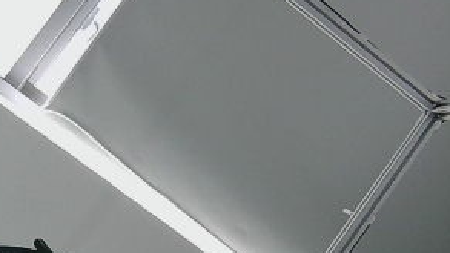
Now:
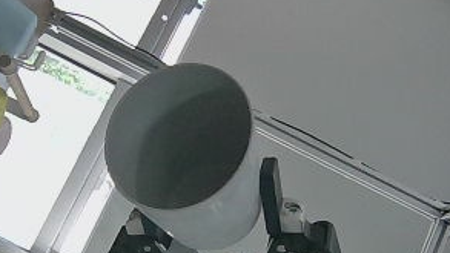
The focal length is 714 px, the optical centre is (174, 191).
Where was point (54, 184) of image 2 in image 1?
[39, 14]
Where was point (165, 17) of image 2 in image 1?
out of view
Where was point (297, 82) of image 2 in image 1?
out of view
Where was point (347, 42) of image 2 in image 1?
out of view
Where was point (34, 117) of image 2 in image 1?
out of view
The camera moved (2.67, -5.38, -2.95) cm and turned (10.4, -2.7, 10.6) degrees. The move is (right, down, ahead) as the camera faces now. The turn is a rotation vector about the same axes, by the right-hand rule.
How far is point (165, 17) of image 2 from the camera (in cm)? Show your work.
Match in image 1: out of view, so can't triangulate
Depth by eye ≈ 296.5 cm
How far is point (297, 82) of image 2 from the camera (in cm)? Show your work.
Match in image 1: out of view, so can't triangulate
Depth by eye ≈ 277.3 cm
